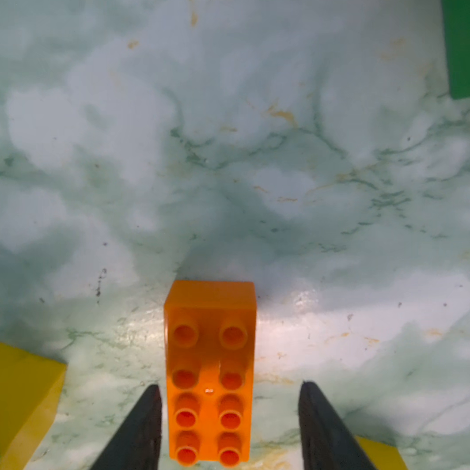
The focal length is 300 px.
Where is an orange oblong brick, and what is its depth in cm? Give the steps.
Location: (210, 310)
Edges: (166, 372), (253, 375)
Size in pixels = sqrt((253 - 166)^2 + (375 - 372)^2) = 87 px
Real size: about 3.0 cm
Depth = focal length * real size / size in pixels = 300 * 3.0 / 87 = 10.3 cm
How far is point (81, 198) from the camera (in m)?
0.109
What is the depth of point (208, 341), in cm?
9.9
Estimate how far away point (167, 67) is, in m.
0.097
